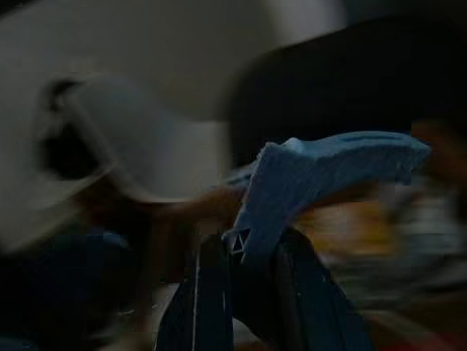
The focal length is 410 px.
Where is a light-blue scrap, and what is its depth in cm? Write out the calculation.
Position in the image: (327, 169)
Opposite edges: (237, 217), (395, 133)
Apparent size = √((395 - 237)² + (217 - 133)²) = 179 px
Real size ≈ 4.3 cm
Depth = focal length × real size / apparent size = 410 × 4.3 / 179 = 9.8 cm
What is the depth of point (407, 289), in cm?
40.2
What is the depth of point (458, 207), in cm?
47.1
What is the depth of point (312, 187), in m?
0.090
